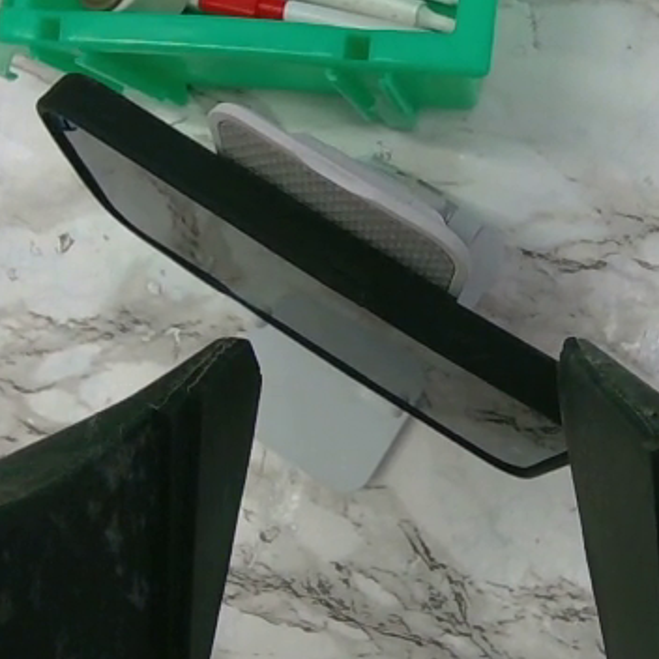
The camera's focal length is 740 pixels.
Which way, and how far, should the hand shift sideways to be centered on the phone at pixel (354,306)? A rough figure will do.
About 1 centimetre to the left, I think.
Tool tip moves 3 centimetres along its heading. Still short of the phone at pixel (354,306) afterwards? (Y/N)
N
